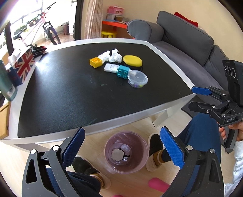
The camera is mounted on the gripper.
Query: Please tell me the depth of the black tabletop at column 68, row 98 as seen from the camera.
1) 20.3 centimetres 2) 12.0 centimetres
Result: 1)
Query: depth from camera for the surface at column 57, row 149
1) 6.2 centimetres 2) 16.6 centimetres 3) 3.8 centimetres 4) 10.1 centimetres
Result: 1)
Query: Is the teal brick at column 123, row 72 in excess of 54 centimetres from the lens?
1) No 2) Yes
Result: 1)
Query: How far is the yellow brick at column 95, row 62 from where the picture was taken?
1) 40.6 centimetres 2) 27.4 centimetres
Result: 2)
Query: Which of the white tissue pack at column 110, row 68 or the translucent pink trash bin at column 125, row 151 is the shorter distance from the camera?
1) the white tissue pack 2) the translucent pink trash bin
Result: 1)
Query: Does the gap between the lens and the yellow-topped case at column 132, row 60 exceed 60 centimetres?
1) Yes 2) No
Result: 2)
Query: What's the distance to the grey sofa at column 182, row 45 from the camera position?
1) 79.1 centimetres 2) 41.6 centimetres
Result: 1)
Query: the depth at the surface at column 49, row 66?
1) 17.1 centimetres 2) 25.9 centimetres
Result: 2)
